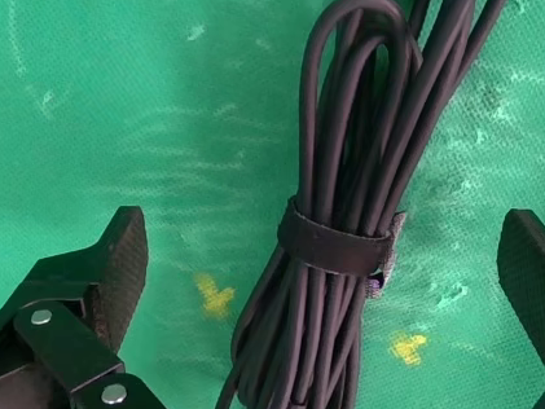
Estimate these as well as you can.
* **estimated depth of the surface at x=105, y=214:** 0.175m.
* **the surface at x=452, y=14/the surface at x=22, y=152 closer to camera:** The surface at x=452, y=14.
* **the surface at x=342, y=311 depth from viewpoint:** 0.151m.
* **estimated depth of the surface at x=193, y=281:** 0.180m.
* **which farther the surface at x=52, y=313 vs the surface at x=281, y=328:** The surface at x=281, y=328.
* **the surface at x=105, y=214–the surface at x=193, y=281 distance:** 0.034m.
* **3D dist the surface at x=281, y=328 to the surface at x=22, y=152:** 0.093m.
